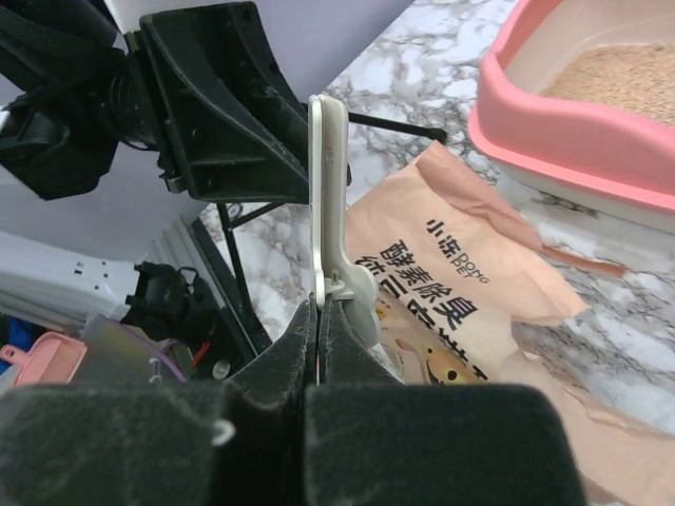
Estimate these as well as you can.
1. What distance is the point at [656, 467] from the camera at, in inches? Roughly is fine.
I'd say 8 inches.
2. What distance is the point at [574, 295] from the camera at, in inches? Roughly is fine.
I'd say 11 inches.
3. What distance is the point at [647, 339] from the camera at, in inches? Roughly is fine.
I'd say 14 inches.
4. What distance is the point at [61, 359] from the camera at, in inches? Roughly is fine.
I'd say 30 inches.
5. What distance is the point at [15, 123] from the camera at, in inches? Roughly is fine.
I'd say 11 inches.
